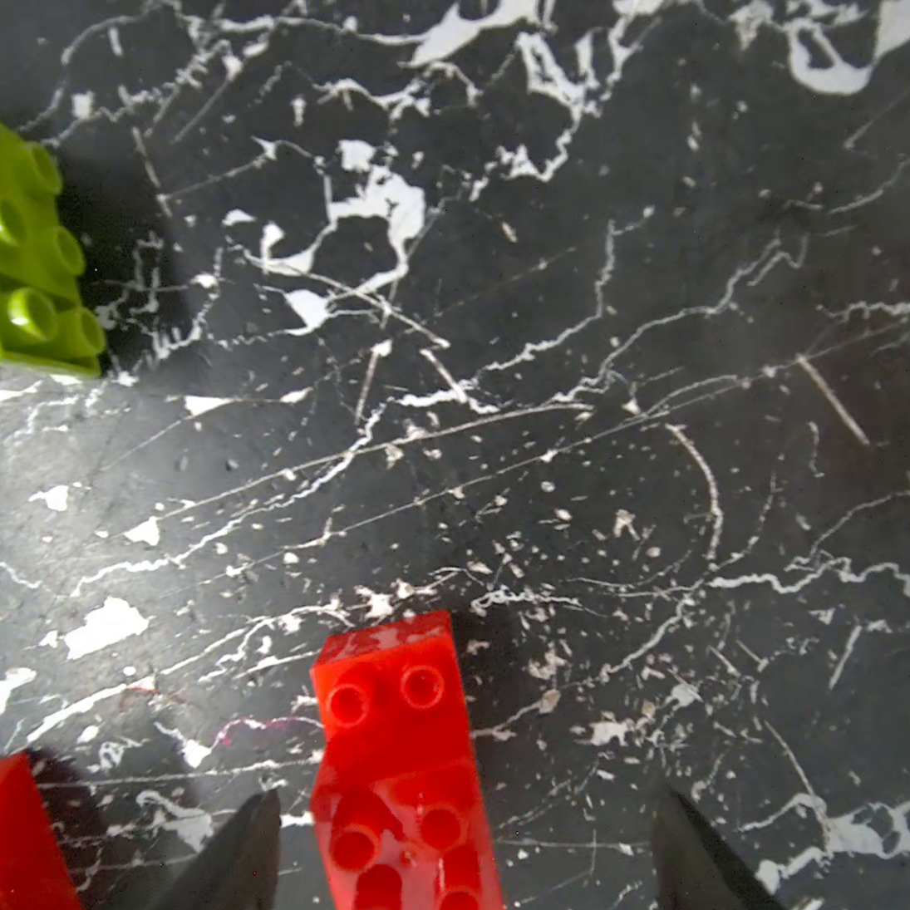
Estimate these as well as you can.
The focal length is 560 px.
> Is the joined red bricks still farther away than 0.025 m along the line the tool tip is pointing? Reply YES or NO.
NO
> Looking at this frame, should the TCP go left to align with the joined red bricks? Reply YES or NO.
YES
